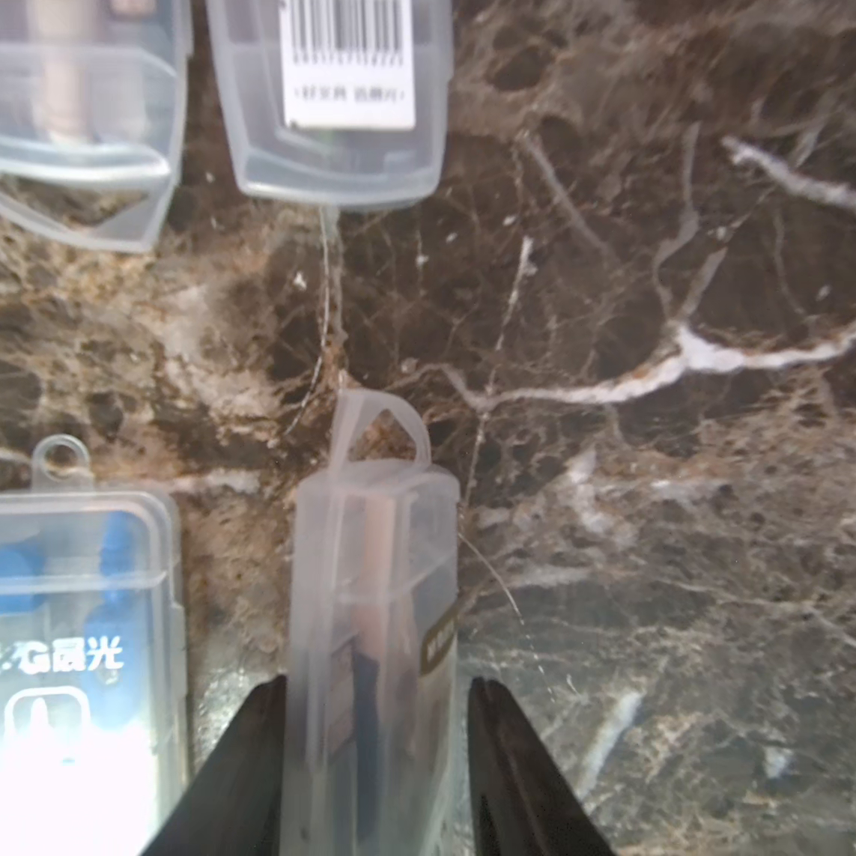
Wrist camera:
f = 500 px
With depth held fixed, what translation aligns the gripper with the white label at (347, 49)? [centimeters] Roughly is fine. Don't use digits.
Left by one centimetre, then up by ten centimetres
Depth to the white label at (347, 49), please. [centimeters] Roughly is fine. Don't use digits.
Nine centimetres
